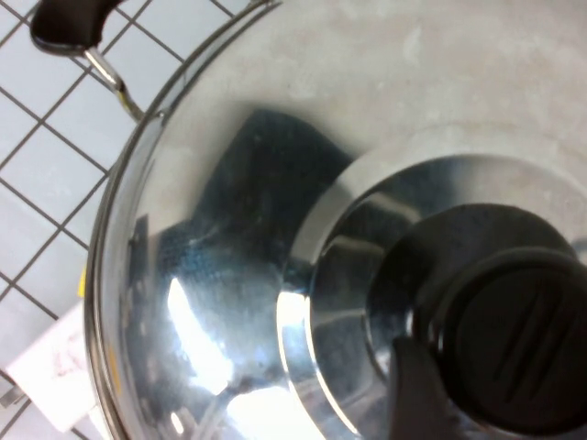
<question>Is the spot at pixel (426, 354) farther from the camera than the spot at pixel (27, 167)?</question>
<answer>No</answer>
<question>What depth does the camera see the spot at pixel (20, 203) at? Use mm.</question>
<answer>316 millimeters</answer>
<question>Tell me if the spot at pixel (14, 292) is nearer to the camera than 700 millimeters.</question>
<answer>Yes</answer>
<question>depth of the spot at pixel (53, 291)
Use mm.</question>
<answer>310 millimeters</answer>
